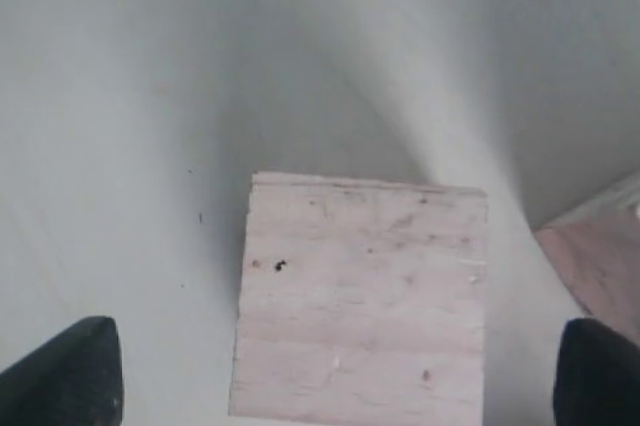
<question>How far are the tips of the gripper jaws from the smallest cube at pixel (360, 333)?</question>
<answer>It's 3.3 cm.</answer>
